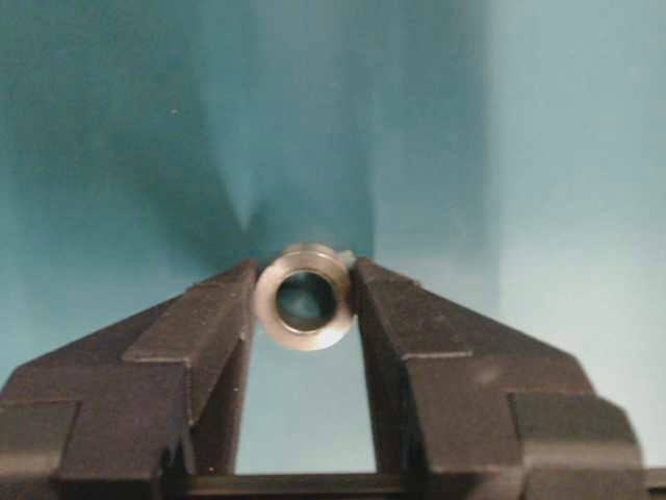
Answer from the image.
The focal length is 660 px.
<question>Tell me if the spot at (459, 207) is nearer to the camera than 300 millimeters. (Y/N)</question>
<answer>Y</answer>
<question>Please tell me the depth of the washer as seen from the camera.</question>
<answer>The camera is 167 millimeters from the washer.</answer>
